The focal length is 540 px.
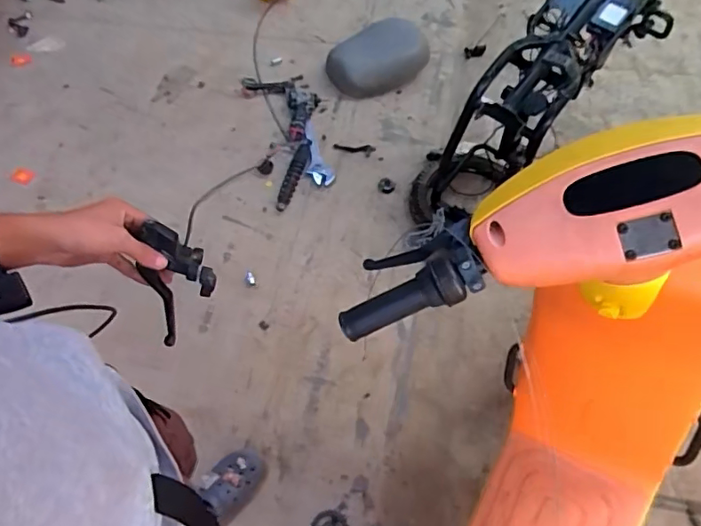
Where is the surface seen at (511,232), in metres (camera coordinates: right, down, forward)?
(0.164, -0.031, 0.545)

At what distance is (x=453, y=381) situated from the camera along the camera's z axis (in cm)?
139.8

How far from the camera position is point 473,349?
4.809 ft

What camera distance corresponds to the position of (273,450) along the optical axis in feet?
4.320

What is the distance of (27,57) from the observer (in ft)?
6.124

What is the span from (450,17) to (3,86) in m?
1.542

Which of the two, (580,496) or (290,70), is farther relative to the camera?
(290,70)

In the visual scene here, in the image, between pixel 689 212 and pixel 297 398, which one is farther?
pixel 297 398

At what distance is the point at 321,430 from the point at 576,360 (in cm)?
65.2

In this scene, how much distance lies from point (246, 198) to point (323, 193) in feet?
0.787

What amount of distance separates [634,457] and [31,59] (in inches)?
84.63

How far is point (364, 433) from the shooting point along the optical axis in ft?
4.420

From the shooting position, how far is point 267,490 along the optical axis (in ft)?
4.166

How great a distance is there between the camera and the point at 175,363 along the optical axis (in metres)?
1.403

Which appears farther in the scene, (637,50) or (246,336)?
(637,50)

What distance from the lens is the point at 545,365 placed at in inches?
41.22

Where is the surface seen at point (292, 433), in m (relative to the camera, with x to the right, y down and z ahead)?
(-0.145, 0.426, 1.343)

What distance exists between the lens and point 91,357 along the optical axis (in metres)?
0.492

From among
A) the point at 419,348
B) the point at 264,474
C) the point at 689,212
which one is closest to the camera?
the point at 689,212

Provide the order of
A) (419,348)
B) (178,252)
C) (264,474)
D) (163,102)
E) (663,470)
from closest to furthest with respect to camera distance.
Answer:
(178,252)
(663,470)
(264,474)
(419,348)
(163,102)

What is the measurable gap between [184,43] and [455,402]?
1.522 meters

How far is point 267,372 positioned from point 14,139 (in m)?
1.103

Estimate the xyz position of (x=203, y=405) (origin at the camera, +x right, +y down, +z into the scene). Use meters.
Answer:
(-0.377, 0.364, 1.369)
